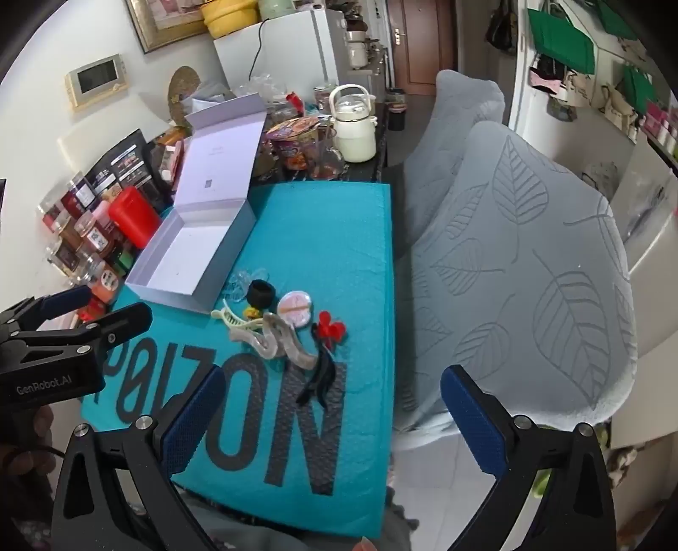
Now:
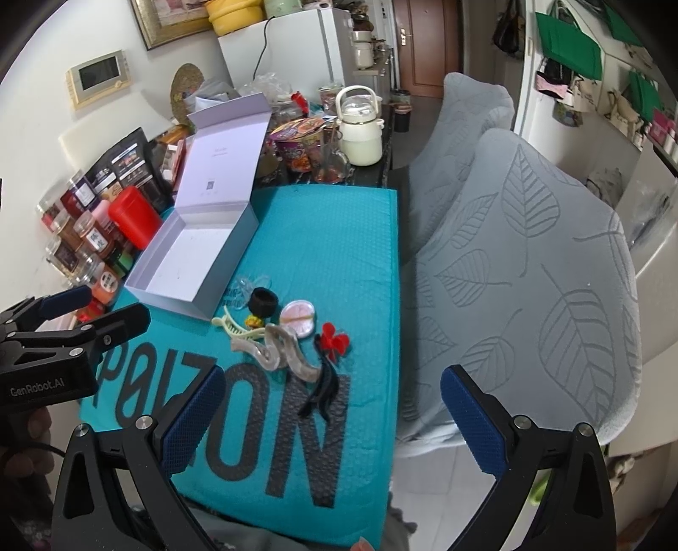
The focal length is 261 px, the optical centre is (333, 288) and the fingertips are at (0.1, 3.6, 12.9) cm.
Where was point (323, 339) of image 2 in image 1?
[320, 327]
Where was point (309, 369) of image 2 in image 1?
[307, 357]
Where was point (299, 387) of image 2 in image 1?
[297, 375]
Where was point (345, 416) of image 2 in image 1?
[342, 403]
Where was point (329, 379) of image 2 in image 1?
[326, 367]
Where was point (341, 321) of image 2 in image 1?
[337, 310]
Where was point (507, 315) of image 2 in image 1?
[500, 300]
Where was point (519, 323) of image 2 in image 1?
[513, 307]
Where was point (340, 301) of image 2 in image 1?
[336, 291]
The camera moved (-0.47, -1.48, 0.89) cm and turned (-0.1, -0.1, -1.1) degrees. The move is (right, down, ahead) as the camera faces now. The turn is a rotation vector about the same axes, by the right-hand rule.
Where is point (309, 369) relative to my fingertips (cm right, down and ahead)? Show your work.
Same point in image 1: (307, 357)
Lens distortion: too large to triangulate
Estimated depth ≈ 30.2 cm
Right of the camera ≈ -2.8 cm
Down from the camera ≈ 9.7 cm
Offset = (right, down, depth) − fingertips = (-2.8, 9.7, 30.2) − (0.1, 3.6, 12.9) = (-2.9, 6.1, 17.3) cm
Would closing now pinch that exact spot? no
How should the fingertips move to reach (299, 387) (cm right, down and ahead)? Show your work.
Same point in image 1: (297, 375)
Lens distortion: too large to triangulate
Estimated depth ≈ 31.9 cm
Right of the camera ≈ -4.4 cm
Down from the camera ≈ 12.8 cm
Offset = (right, down, depth) − fingertips = (-4.4, 12.8, 31.9) − (0.1, 3.6, 12.9) = (-4.5, 9.2, 19.0) cm
Would closing now pinch that exact spot? no
